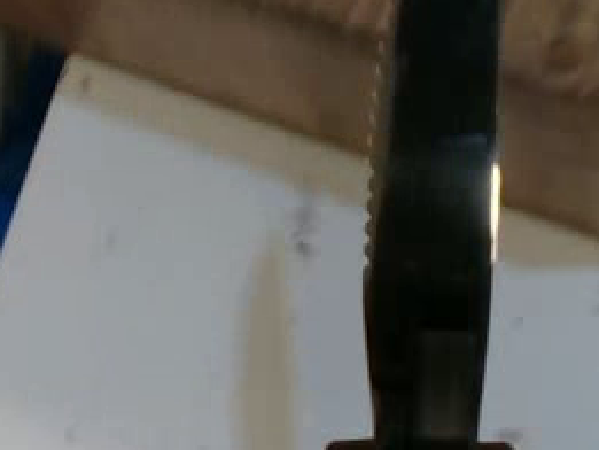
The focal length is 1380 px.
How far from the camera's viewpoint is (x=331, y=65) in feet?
1.17

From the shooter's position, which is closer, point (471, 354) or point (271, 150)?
point (471, 354)

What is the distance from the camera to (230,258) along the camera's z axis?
45.3cm

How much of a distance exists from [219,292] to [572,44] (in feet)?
0.58

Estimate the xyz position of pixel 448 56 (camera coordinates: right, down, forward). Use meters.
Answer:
(0.017, -0.019, 0.159)

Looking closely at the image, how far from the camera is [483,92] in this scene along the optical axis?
159 mm

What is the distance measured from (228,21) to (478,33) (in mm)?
203

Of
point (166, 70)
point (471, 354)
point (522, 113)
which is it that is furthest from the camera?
point (166, 70)

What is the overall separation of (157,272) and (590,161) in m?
0.16

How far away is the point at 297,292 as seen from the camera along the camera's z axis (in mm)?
447

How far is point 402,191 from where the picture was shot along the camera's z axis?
0.528ft

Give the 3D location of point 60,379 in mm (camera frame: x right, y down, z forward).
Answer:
(-79, 52, 455)

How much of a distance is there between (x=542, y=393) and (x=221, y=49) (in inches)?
5.59

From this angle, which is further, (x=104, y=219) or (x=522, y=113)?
(x=104, y=219)

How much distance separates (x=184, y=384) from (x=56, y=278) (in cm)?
5.9

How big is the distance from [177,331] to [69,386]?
4.1 centimetres

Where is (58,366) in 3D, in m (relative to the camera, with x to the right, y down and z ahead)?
(-0.080, 0.047, 0.457)

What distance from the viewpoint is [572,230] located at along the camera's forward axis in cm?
43.4

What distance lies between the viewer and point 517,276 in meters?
0.43

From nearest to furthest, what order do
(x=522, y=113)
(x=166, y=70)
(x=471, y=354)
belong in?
1. (x=471, y=354)
2. (x=522, y=113)
3. (x=166, y=70)

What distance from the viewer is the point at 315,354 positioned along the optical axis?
0.44 metres

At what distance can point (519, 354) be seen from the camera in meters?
0.43
